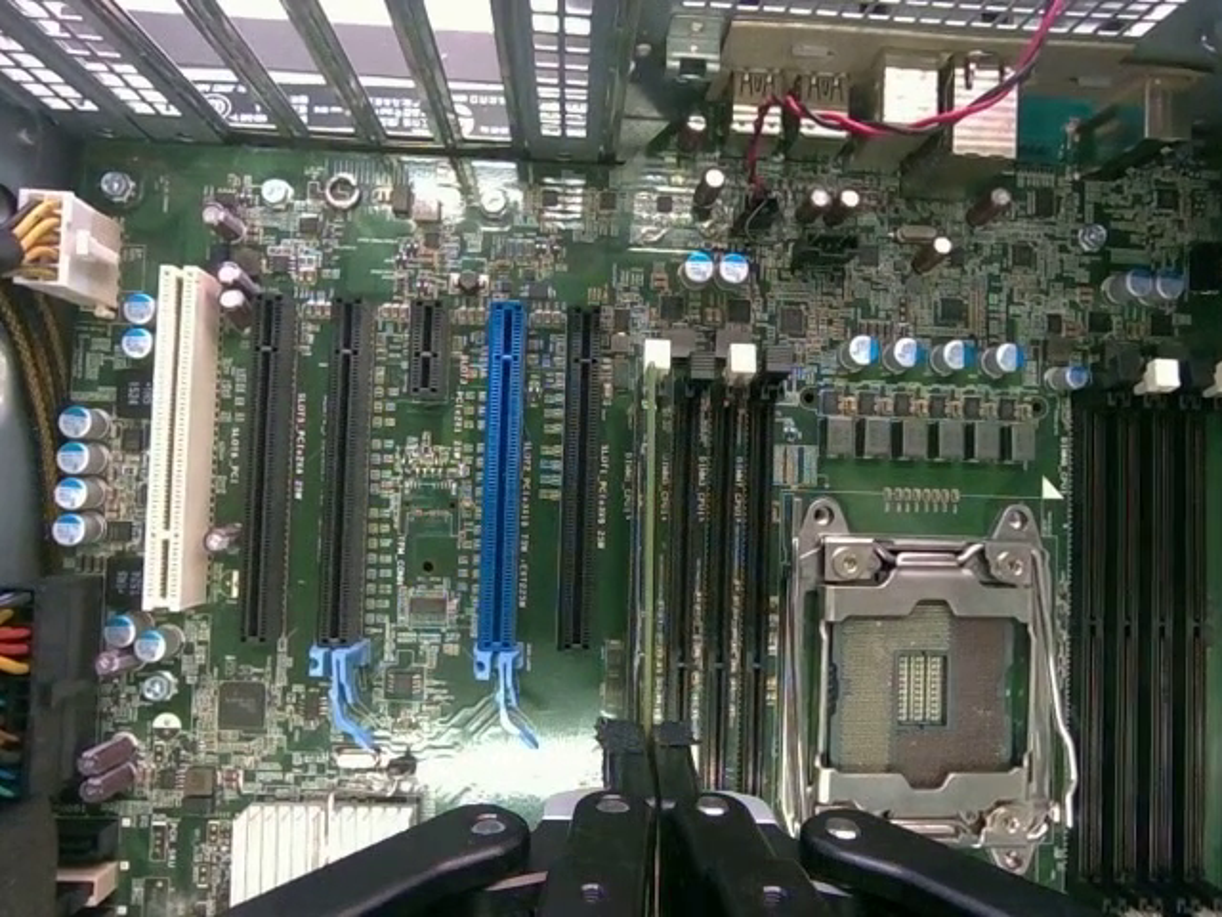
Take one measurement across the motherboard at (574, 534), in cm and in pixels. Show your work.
Physical size: about 26.8 cm
Opposite edges: (79, 529), (1072, 541)
Apparent size = sqrt((1072 - 79)^2 + (541 - 529)^2) = 993 px
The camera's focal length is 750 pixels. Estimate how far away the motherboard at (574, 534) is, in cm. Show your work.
Distance = focal length * physical size / apparent size = 750 * 26.8 / 993 = 20.2 cm
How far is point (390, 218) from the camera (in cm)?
20.4
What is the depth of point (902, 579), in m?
0.203
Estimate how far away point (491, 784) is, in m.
0.200
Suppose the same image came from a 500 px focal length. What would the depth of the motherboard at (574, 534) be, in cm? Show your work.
Distance = focal length * physical size / apparent size = 500 * 26.8 / 993 = 13.5 cm
